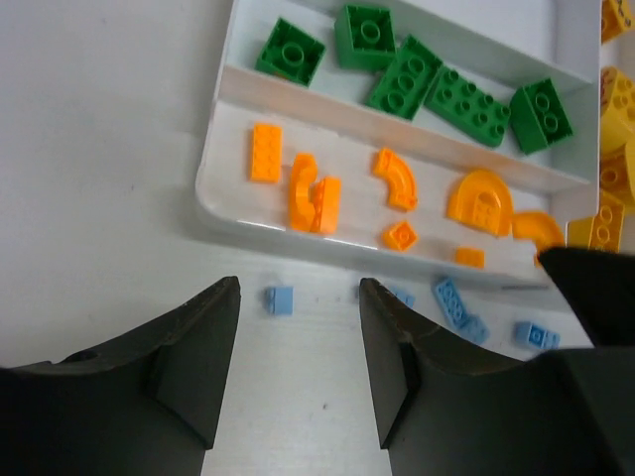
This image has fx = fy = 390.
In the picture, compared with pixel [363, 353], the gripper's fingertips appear higher.
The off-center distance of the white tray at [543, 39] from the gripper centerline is 19.4 centimetres right.
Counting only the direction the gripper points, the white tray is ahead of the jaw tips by 25.4 centimetres.
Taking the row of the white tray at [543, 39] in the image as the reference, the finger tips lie below it.
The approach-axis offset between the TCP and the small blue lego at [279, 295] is 2.9 centimetres.
